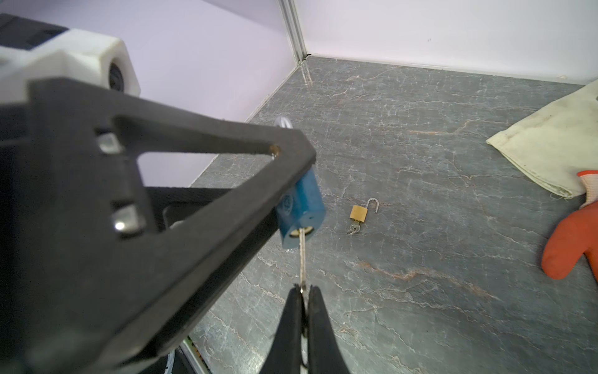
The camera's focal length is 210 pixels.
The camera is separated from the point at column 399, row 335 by 26.8 centimeters.
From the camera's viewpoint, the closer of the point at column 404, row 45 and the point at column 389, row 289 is the point at column 389, row 289.
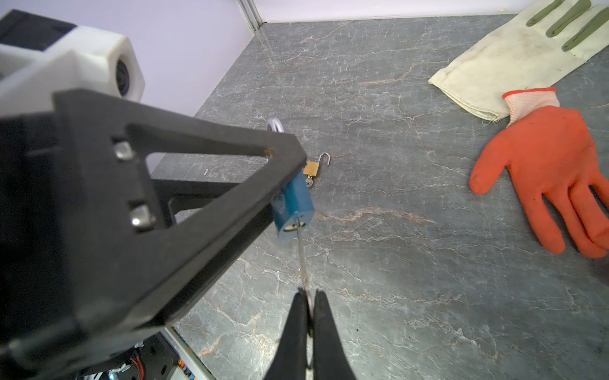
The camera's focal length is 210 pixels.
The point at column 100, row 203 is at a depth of 5.3 centimeters.
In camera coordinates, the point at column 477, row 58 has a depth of 35.3 centimeters.
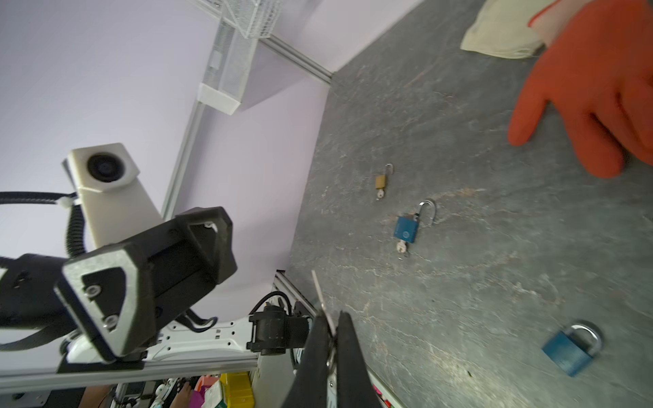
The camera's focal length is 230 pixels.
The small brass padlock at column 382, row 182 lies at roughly 46.8 centimeters from the camera.
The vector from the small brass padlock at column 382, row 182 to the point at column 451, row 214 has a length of 15.8 centimeters.
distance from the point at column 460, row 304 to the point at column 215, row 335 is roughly 45.3 centimeters
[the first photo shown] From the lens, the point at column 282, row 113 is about 58.0 centimeters away.
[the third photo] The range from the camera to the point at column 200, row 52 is 70.9 centimeters.
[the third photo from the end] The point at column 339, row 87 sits 56.7 centimeters from the camera.
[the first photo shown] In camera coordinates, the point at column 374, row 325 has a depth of 28.1 centimeters.
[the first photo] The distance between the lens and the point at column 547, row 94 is 38.1 centimeters.
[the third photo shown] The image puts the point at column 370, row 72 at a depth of 62.9 centimeters.
